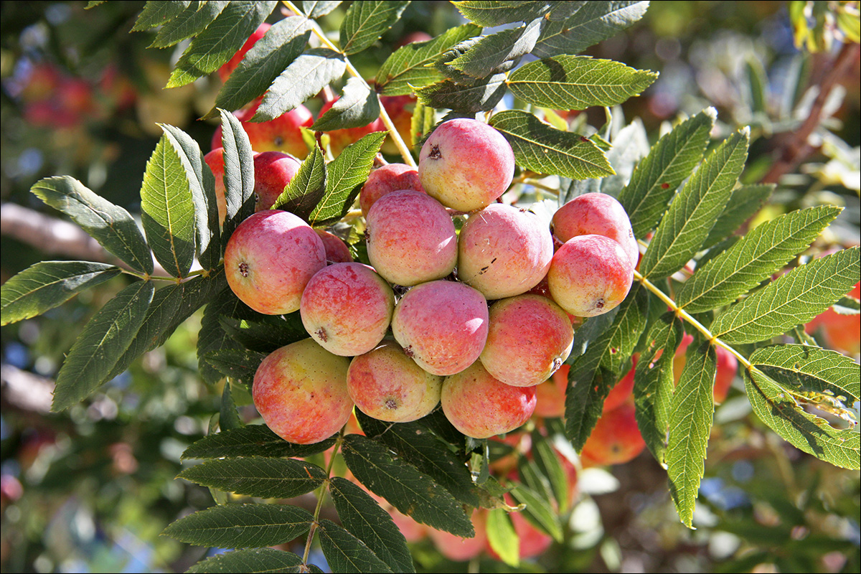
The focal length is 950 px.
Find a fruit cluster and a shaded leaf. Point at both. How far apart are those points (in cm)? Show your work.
Fruit cluster: at (431, 290), depth ≈ 22.8 cm
Shaded leaf: at (241, 525), depth ≈ 24.9 cm
Offset in the image plane ≈ 7.9 cm
Depth offset = 24.9 - 22.8 = 2.1 cm
Total distance = √(offset in the image plane² + depth offset²) = √(7.9² + 2.1²) = 8.2 cm
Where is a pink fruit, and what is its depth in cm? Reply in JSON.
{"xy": [302, 392], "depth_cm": 24.0}
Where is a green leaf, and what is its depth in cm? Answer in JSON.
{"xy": [692, 427], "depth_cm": 25.3}
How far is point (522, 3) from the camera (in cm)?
26.9
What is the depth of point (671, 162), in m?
0.289
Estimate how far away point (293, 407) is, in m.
0.240
